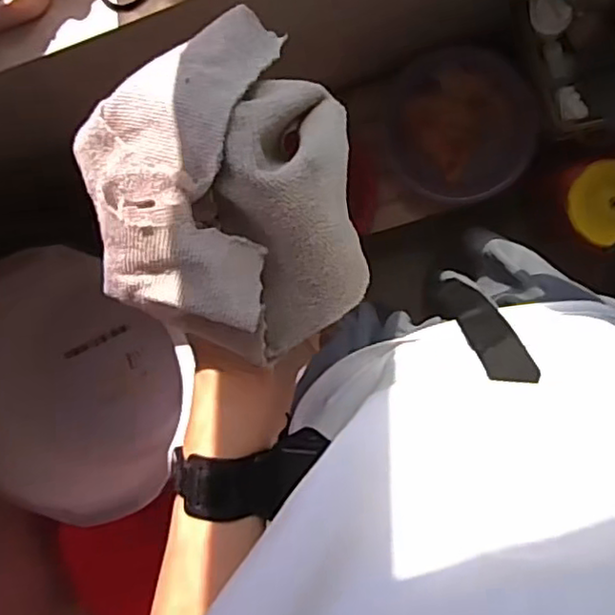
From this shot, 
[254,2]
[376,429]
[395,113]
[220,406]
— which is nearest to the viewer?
[376,429]

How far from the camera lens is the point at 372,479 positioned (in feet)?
1.08

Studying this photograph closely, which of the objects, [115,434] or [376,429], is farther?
[115,434]

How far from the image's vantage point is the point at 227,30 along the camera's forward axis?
0.35m

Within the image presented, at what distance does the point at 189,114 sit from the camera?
12.84 inches

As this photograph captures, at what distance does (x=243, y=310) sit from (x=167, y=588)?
173 millimetres

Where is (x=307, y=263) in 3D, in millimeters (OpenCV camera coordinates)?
(1, -25, 343)

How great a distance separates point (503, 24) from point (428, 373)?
2.474ft

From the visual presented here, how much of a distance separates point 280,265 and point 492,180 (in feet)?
2.78

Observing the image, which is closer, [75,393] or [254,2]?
[254,2]

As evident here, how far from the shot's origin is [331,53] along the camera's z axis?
100.9 centimetres

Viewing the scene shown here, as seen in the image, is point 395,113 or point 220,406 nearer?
point 220,406

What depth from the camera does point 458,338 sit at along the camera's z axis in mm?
484

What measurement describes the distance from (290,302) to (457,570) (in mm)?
157

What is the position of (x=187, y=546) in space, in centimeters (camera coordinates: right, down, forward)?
(-6.8, 13.5, 40.4)

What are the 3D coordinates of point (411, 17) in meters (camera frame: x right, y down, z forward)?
(0.170, -0.472, 0.988)

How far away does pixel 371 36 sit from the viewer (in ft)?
3.29

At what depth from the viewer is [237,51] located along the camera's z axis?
0.34m

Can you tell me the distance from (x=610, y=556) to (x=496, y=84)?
3.014 ft

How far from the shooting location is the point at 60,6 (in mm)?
535

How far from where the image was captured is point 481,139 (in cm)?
107.8

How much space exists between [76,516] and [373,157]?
74.4 centimetres

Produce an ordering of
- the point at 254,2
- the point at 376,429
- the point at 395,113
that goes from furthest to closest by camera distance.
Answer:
1. the point at 395,113
2. the point at 254,2
3. the point at 376,429
